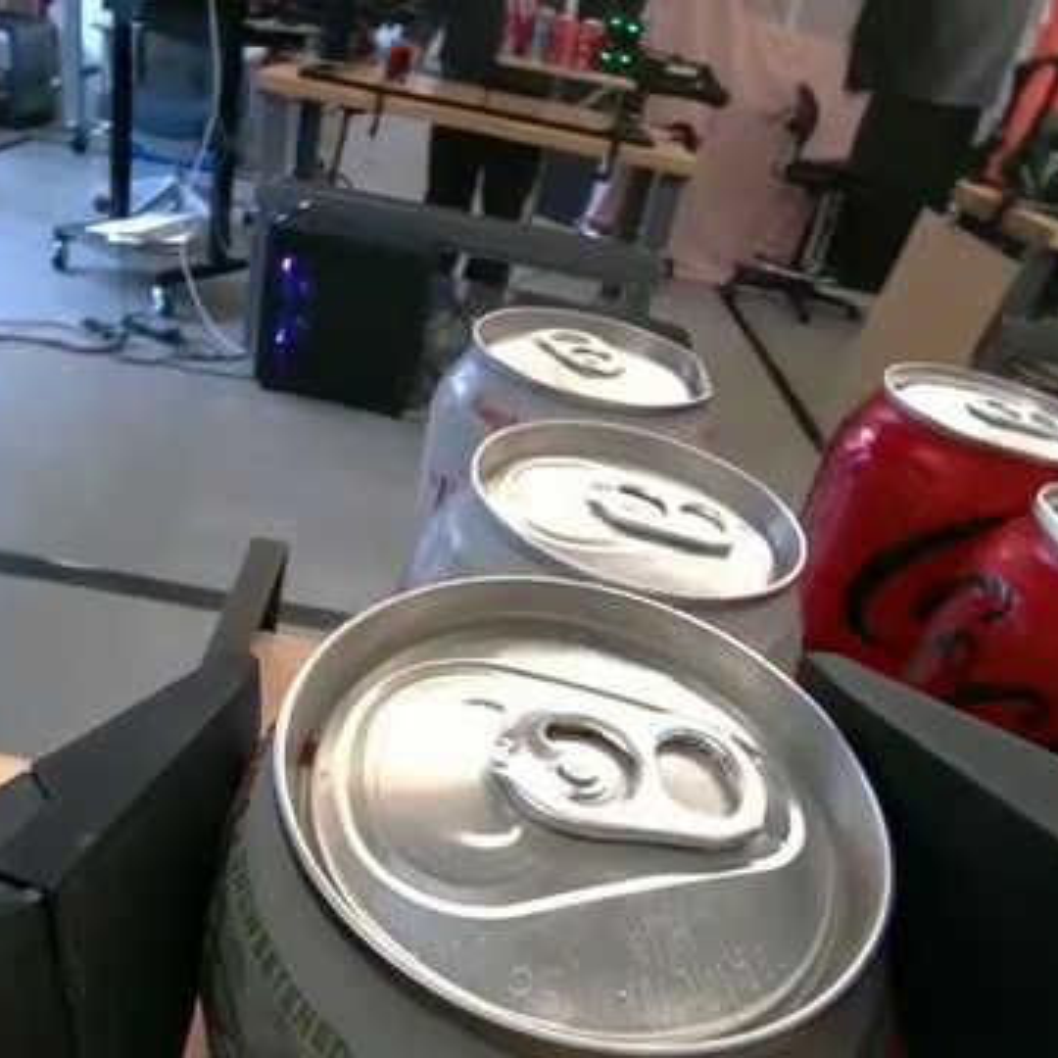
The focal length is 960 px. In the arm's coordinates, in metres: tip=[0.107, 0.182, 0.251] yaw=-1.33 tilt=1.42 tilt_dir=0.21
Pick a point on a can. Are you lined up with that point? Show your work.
Can: pixel (548, 800)
Where the gripper would land if it went straight down: (531, 703)
Error right in the picture ~ -0.004 m
Error up in the picture ~ -0.027 m
Picture right, in the arm's axes = (cos(yaw), sin(yaw)) = (cos(-1.33), sin(-1.33)) = (0.238, -0.971)
Picture up, in the arm's axes = (-sin(yaw), cos(yaw)) = (0.971, 0.238)
Move = error right * picture right + error up * picture up = -0.004 * (0.238, -0.971) + (-0.027) * (0.971, 0.238) = (-0.027, -0.003) m
Goal = tip + move = (0.107, 0.182) + (-0.027, -0.003) = (0.080, 0.179) m
Length of the move = sqrt((-0.027)**2 + (-0.003)**2) = 0.027 m
Lined up (within 0.02 m)? 0.027 >= 0.02, so no
